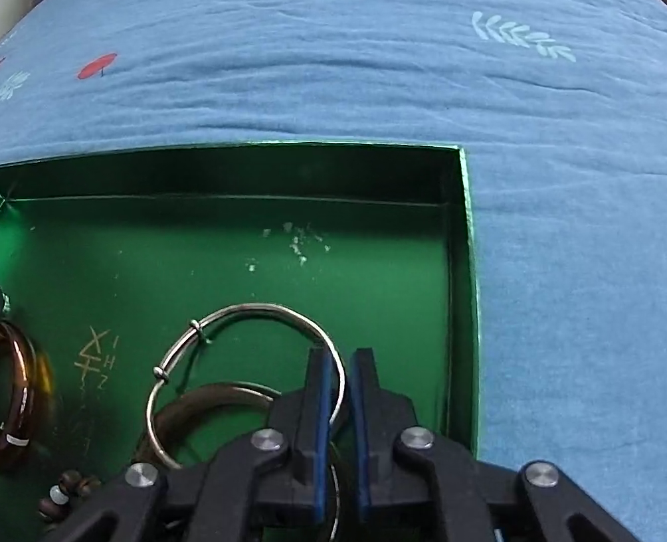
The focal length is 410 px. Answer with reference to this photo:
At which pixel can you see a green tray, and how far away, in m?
[212,175], 0.179 m

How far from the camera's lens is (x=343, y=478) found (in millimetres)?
119

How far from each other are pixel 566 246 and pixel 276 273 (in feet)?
0.418

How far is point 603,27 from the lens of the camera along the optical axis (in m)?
0.284

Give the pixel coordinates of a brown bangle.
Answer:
[206, 394]

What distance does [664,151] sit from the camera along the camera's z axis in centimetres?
18.7

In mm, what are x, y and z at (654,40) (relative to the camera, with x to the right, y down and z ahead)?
(336, -236, 275)

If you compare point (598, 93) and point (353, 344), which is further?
point (598, 93)

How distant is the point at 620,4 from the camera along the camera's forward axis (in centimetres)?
32.8

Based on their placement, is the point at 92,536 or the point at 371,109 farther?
the point at 371,109

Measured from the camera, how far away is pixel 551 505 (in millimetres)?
58

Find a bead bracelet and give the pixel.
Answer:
[62,495]

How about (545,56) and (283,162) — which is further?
(545,56)

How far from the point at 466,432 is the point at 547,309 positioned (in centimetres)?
7.2

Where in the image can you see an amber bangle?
[21,391]

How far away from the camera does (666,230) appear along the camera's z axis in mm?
157

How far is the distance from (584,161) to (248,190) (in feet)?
0.585

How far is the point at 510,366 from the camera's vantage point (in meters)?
0.136

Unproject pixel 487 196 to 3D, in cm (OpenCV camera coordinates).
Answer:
(7.2, -3.5, 18.0)

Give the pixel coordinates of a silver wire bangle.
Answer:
(266, 310)

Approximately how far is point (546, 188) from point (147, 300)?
0.638ft

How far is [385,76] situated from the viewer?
9.59 inches
